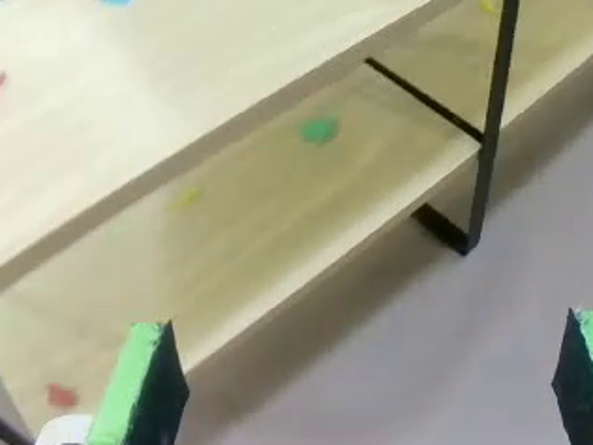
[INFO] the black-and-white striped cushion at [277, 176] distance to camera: not in view
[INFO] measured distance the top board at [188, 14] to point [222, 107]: 8 cm
